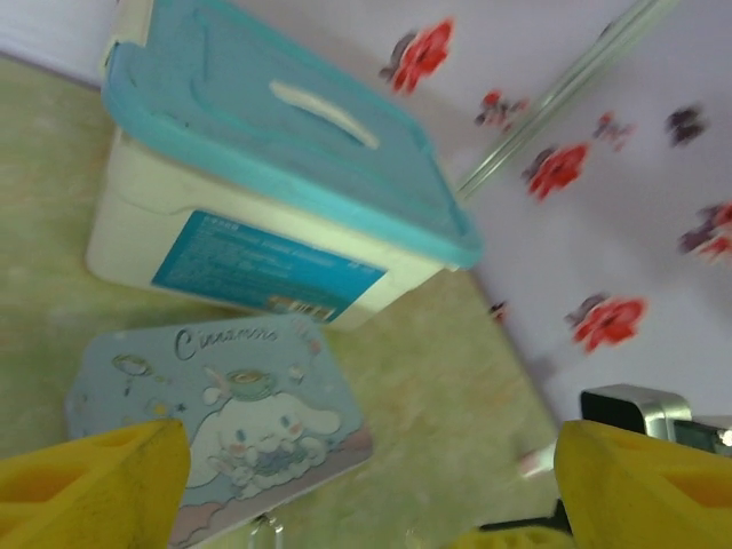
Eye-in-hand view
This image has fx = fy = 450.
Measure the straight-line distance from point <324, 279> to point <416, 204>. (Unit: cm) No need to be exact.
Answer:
around 11 cm
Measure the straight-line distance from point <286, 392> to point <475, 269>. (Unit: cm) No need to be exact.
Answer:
around 64 cm
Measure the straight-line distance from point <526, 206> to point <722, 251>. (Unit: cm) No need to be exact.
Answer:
around 30 cm
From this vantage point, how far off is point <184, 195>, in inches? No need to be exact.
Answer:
around 12 in
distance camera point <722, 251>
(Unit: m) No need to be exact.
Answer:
around 0.61 m
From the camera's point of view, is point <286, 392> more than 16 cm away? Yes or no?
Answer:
yes
